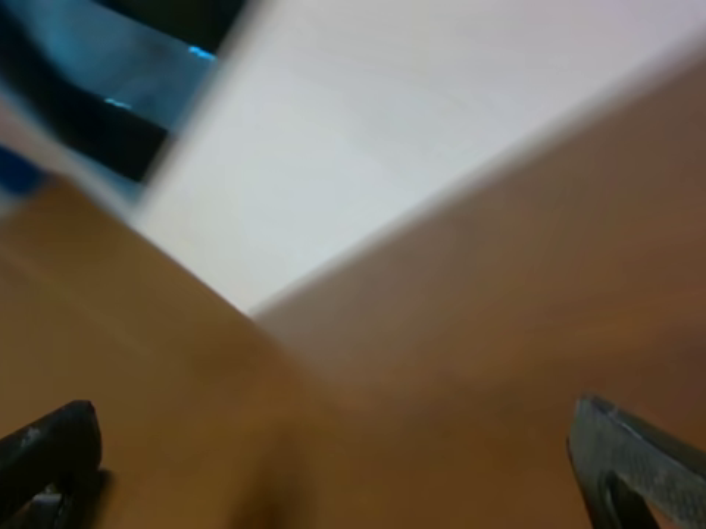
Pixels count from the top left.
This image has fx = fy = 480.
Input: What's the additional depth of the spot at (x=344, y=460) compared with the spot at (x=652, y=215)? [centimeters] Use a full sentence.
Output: Compared with the spot at (x=652, y=215), the spot at (x=344, y=460) is farther from the lens by 9.8 cm.
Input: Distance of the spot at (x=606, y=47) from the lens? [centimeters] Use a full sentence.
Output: The spot at (x=606, y=47) is at a depth of 48.8 cm.
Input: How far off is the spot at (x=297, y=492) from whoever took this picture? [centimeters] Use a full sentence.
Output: The spot at (x=297, y=492) has a depth from the camera of 50.7 cm.
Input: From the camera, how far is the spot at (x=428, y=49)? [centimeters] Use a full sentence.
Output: The spot at (x=428, y=49) has a depth from the camera of 55.9 cm.
